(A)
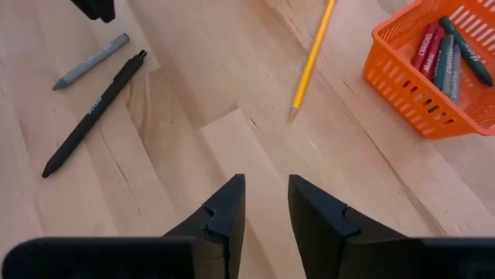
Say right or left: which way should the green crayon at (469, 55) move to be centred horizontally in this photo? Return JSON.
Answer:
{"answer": "left"}
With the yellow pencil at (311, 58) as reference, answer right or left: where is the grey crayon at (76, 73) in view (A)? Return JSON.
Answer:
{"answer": "left"}
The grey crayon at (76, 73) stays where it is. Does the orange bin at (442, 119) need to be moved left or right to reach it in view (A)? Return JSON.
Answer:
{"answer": "left"}
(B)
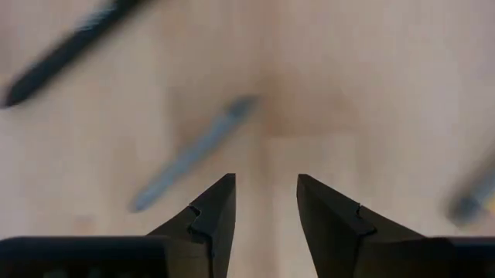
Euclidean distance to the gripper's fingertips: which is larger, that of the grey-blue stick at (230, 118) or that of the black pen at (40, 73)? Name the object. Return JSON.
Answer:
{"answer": "black pen"}
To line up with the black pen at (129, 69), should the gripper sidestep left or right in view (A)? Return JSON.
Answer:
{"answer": "left"}
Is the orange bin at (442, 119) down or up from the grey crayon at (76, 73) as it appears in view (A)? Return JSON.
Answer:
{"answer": "down"}
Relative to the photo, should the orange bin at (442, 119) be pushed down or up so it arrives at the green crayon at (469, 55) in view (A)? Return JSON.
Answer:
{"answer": "up"}
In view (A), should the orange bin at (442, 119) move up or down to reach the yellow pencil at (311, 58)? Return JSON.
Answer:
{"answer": "up"}
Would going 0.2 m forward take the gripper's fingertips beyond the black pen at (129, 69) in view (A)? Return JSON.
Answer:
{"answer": true}
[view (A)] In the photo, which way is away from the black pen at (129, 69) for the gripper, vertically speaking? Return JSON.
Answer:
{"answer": "down"}
